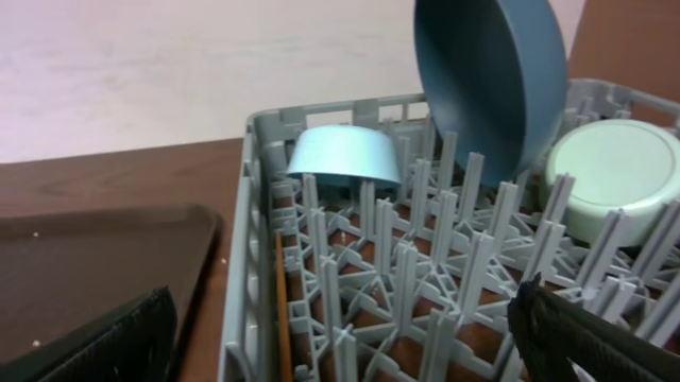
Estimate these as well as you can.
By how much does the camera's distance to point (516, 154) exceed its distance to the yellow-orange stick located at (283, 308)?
Around 45 millimetres

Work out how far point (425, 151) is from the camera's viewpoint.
Around 438 millimetres

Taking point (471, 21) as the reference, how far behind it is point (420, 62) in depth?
Around 58 millimetres

